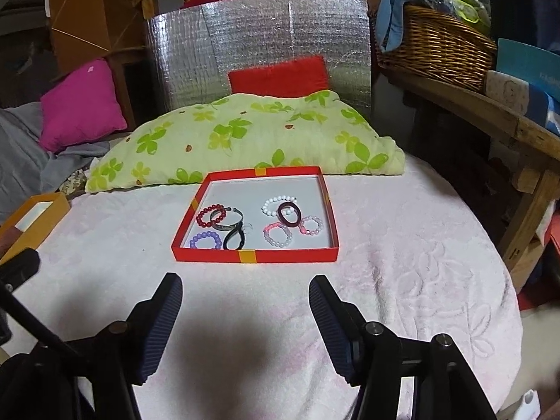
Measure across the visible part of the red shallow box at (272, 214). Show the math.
Physical span ≈ 28.1 cm
Edges: (183, 216), (332, 213)
Apparent span = √((332 - 183)² + (216 - 213)²) = 149 px
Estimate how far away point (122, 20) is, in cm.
83.9
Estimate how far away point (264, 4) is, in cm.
79.6
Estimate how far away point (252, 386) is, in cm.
23.9
